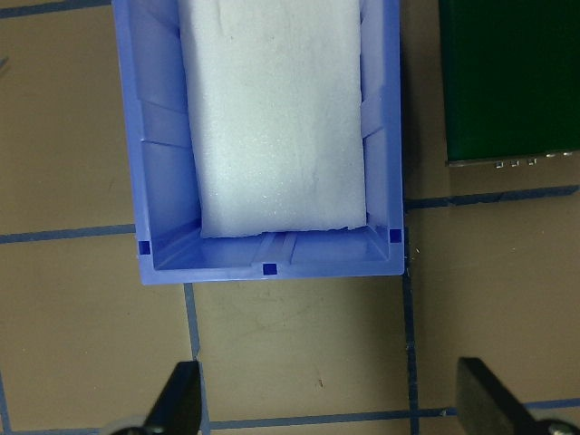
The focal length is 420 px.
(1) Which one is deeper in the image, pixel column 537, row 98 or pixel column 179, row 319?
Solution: pixel column 179, row 319
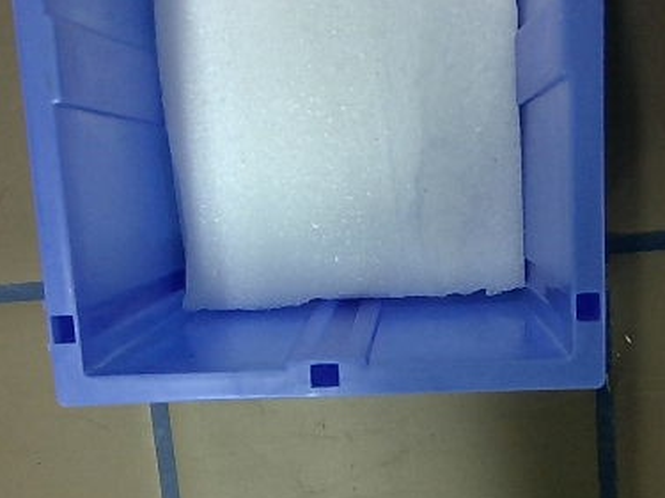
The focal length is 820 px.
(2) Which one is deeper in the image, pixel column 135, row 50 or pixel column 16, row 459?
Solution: pixel column 16, row 459
